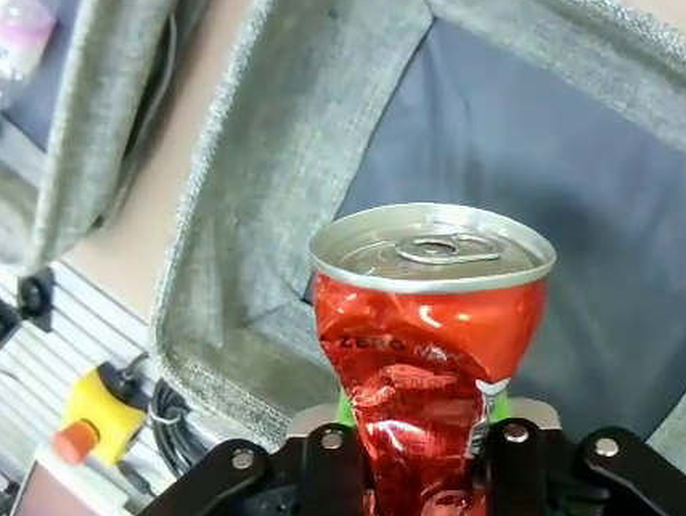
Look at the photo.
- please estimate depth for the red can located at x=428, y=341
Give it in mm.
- The red can located at x=428, y=341 sits about 117 mm away.
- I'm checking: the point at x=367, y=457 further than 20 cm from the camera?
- no
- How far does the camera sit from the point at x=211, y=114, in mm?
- It's 203 mm away.
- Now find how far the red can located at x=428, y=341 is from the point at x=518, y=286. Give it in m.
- The distance is about 0.023 m.
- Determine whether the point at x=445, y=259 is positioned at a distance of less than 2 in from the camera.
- no
